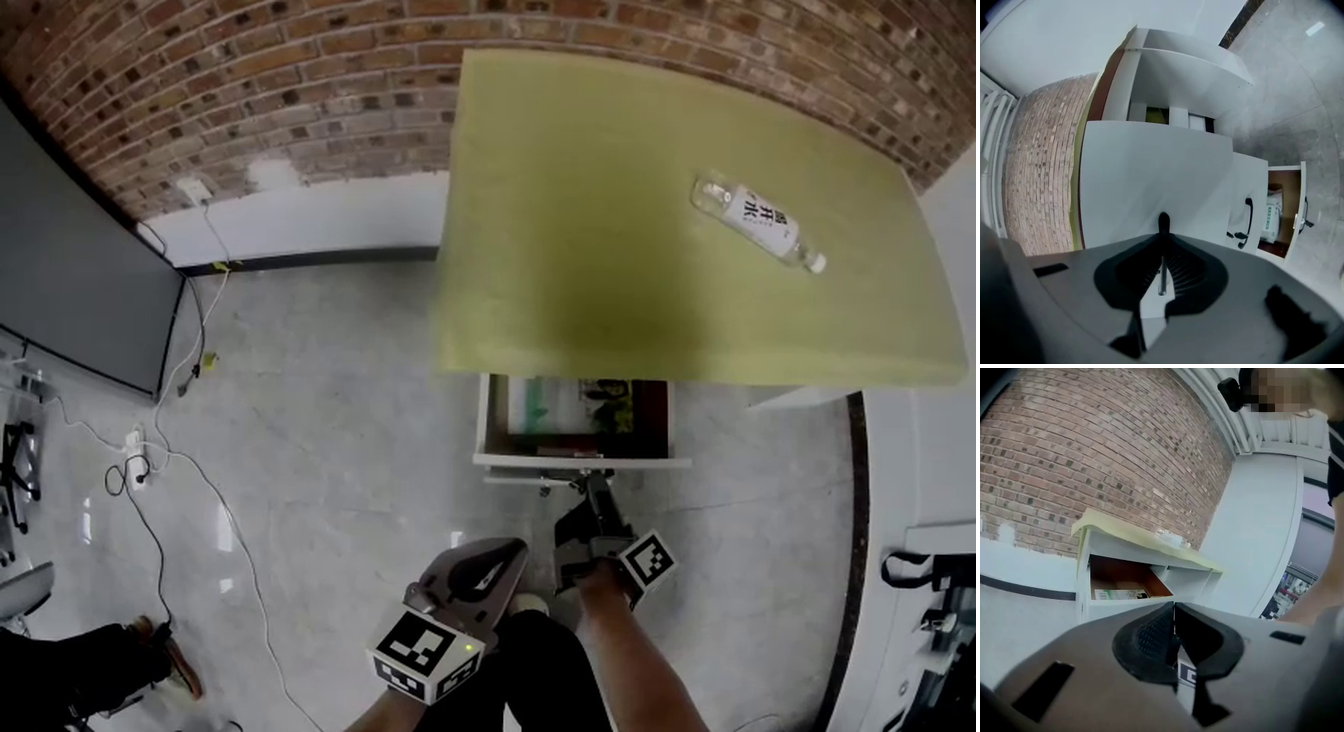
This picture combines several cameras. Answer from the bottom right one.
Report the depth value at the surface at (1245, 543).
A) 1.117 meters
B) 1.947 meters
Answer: A
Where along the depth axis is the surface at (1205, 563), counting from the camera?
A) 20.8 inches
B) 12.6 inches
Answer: A
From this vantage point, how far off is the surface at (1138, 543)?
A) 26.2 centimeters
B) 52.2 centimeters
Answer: A
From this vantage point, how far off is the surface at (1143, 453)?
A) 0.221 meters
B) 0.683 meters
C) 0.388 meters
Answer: B
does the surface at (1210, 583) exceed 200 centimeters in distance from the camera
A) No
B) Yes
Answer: A
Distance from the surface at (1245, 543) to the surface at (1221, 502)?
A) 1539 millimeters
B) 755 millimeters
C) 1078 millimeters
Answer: B
